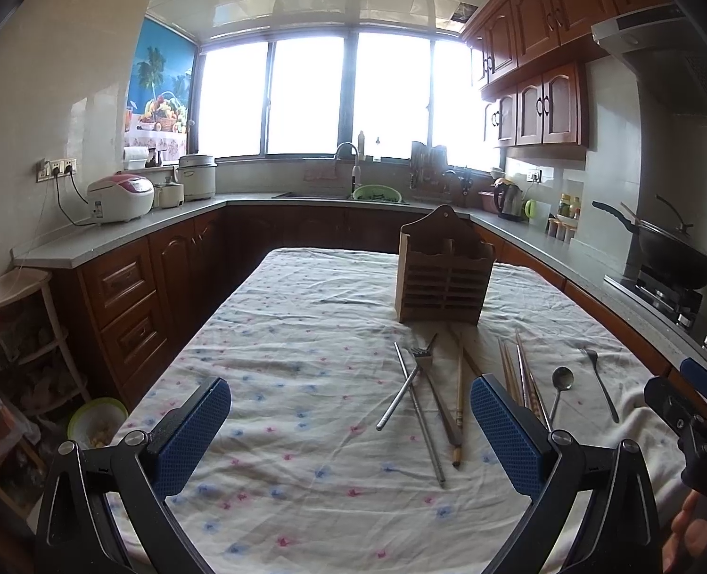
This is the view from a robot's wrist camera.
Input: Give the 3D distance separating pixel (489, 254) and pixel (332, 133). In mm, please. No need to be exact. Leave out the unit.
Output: 2051
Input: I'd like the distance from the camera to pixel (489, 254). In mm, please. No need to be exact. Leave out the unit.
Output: 426
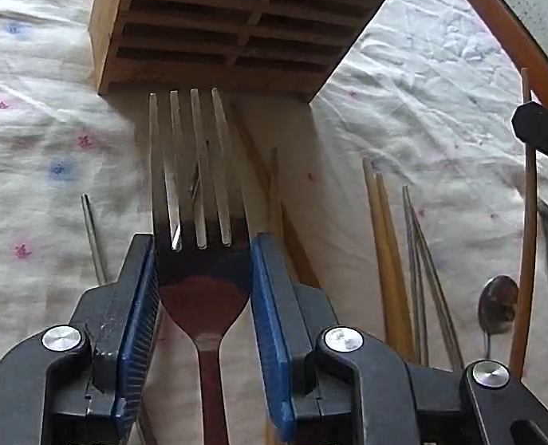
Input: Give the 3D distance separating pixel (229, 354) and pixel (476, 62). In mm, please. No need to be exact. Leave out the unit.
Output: 407
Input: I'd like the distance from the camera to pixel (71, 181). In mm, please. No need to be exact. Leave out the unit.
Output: 210
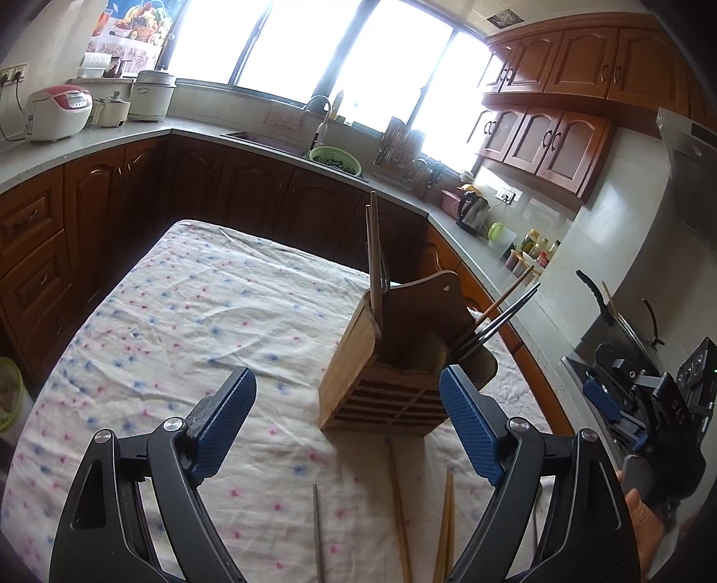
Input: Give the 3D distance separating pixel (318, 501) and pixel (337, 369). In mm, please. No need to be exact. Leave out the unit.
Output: 133
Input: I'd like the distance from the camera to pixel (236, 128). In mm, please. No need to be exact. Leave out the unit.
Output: 1490
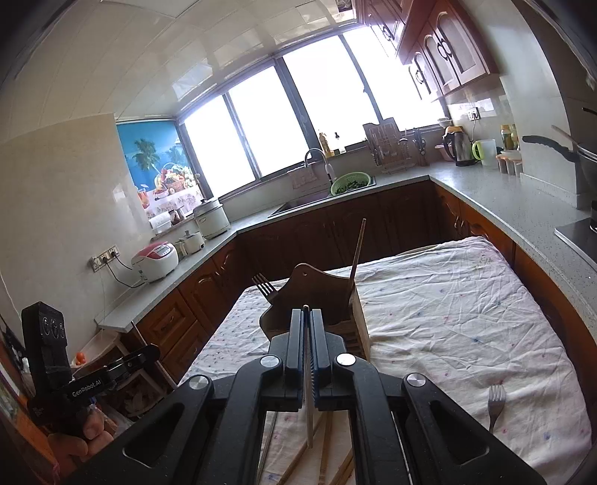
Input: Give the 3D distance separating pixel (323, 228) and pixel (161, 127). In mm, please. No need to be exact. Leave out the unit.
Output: 2098
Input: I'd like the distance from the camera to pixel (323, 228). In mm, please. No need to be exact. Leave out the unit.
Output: 1524
